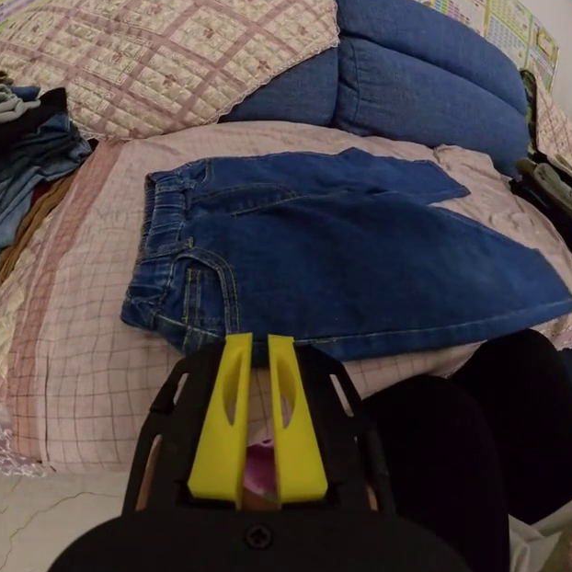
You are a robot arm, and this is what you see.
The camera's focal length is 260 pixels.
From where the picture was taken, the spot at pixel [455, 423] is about 252mm away.
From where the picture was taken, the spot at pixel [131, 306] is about 292mm away.
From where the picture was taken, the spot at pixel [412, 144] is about 1089mm away.
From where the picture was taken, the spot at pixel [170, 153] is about 726mm away.
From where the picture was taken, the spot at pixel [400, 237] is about 454mm away.
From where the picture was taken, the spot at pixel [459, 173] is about 988mm away.
